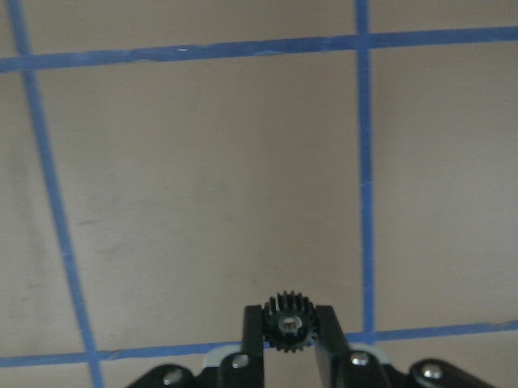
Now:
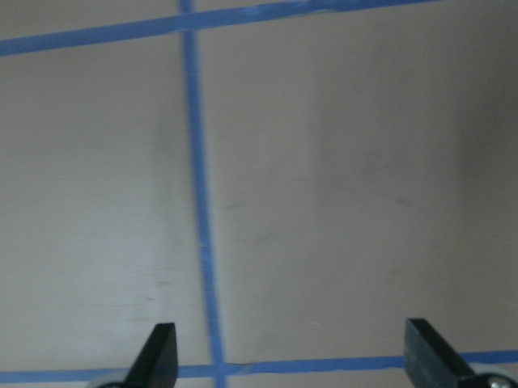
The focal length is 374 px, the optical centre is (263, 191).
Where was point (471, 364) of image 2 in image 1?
[349, 343]
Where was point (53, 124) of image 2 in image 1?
out of view
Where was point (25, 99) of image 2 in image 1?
out of view
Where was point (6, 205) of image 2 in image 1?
out of view
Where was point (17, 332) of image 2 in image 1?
out of view
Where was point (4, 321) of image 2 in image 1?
out of view
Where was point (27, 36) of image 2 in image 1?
out of view
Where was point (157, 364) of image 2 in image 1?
on the gripper
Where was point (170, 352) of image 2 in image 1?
on the gripper
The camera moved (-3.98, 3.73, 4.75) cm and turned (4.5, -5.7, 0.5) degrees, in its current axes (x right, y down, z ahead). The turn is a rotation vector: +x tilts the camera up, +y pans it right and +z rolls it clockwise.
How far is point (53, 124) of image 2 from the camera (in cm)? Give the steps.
In image 1: out of view, so can't triangulate
Depth ≈ 25.1 cm
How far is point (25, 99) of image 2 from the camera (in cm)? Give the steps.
In image 1: out of view, so can't triangulate
Depth ≈ 25.0 cm
